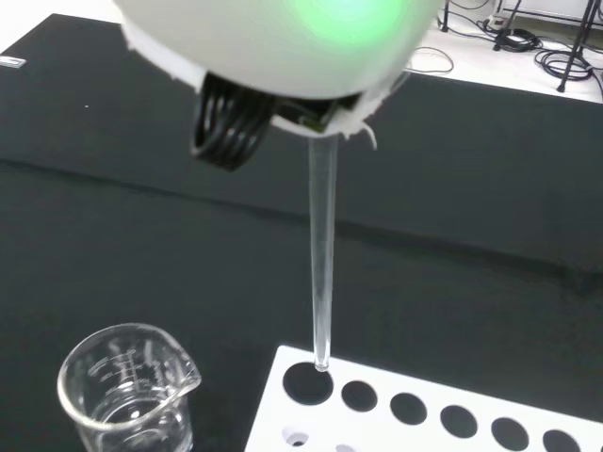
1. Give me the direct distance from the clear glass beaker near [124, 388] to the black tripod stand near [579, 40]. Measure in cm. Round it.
240
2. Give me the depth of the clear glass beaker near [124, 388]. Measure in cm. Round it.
38
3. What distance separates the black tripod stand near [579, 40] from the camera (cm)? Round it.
228
